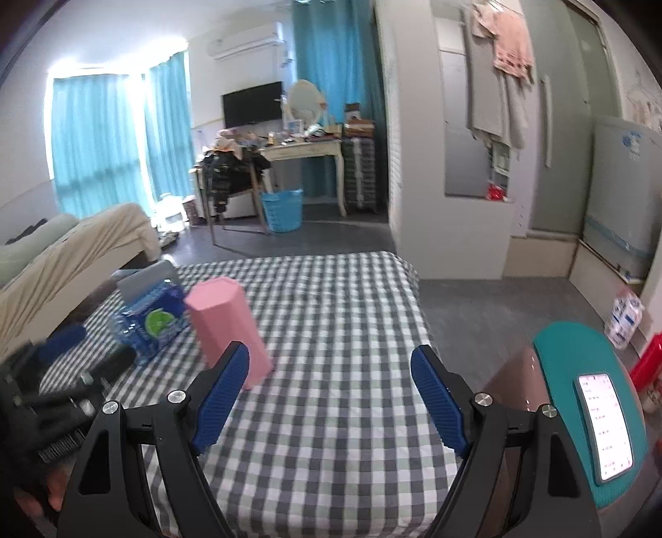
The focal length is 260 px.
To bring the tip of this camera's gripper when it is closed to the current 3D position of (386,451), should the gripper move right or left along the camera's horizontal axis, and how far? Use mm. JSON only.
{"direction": "right", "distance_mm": 42}

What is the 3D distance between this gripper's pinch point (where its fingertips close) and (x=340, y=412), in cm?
10.4

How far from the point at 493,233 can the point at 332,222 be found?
1.391 meters

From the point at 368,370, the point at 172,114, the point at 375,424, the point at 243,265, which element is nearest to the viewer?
the point at 375,424

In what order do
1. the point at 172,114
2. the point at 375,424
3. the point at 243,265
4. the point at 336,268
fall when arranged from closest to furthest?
the point at 375,424, the point at 336,268, the point at 243,265, the point at 172,114

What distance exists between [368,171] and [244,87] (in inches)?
68.15

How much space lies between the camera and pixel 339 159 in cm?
206.5

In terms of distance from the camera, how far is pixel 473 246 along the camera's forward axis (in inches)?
44.93

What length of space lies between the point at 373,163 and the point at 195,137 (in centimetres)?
226.0

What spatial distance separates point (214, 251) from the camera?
1872mm

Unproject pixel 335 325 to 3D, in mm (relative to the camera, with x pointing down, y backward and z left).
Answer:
(56, -294, -6)

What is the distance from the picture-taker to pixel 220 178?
156.7cm

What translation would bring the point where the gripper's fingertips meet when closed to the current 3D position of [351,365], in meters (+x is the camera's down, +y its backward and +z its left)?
(0.050, -0.112, -0.019)

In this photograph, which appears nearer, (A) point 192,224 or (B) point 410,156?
(B) point 410,156

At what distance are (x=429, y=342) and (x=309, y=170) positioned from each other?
255.4 cm

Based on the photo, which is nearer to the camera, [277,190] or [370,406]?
[370,406]

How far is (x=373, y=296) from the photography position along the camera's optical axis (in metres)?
0.337

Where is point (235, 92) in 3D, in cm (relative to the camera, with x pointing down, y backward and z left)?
(-202.9, -211.7, 104.6)

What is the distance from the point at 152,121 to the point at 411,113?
3569 mm

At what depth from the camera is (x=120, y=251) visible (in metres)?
1.191

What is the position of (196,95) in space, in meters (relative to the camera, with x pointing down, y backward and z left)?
(-2.239, -2.209, 1.653)

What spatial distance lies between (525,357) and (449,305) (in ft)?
2.852

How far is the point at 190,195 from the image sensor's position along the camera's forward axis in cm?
290.2

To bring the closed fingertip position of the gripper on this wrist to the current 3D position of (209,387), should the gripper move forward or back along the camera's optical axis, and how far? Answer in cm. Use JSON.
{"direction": "back", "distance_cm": 5.5}

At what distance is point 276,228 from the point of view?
207.0 cm

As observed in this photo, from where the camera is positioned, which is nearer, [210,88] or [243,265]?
[243,265]

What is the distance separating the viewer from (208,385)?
0.247 feet
